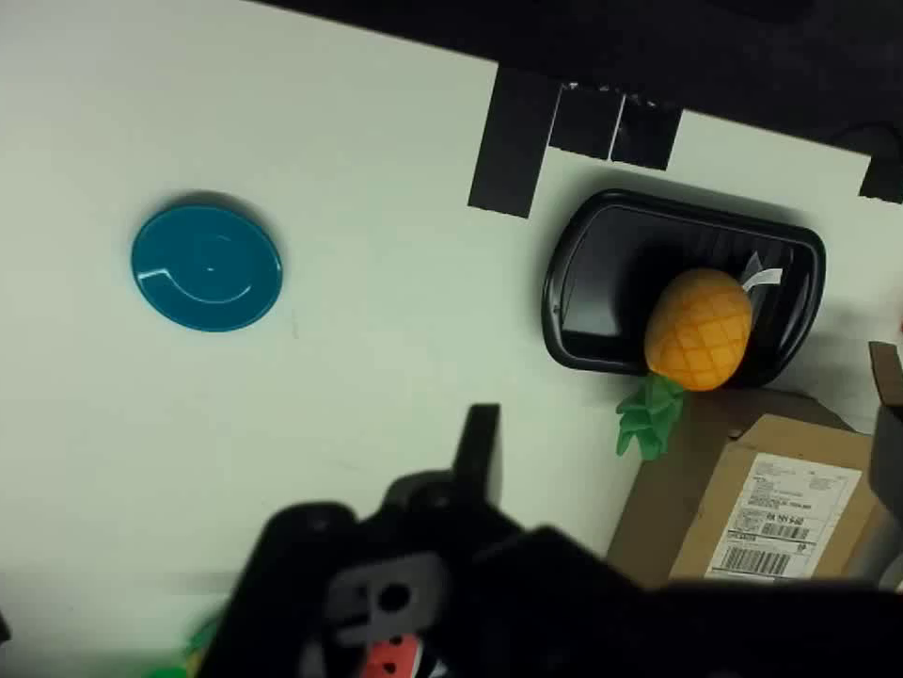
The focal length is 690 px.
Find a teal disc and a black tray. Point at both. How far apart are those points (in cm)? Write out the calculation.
Teal disc: pixel (207, 268), depth ≈ 50.4 cm
Black tray: pixel (594, 351), depth ≈ 59.6 cm
Difference in the image plane ≈ 29.5 cm
Depth difference = 59.6 − 50.4 = 9.2 cm
Distance = √(difference in the image plane² + depth difference²) = √(29.5² + 9.2²) = 30.9 cm
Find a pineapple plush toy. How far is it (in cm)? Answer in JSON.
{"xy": [700, 330], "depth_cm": 53.9}
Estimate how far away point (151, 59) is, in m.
0.45
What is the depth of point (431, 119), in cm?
50.4
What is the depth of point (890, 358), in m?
0.63
